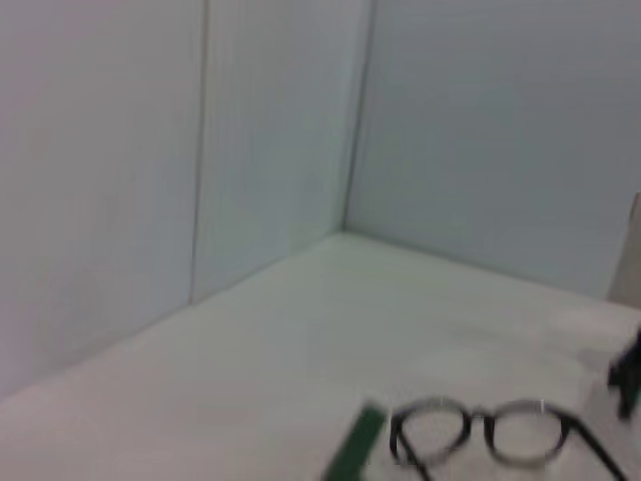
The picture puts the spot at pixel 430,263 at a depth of 85.7 cm.
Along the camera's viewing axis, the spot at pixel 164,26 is 47.8 cm out.
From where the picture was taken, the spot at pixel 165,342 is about 55.5 cm away.
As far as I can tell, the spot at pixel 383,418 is 35.7 cm from the camera.
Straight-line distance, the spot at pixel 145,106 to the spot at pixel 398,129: 47.5 cm.
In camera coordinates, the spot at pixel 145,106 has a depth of 48.2 cm.
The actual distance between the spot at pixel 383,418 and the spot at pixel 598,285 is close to 57.8 cm.
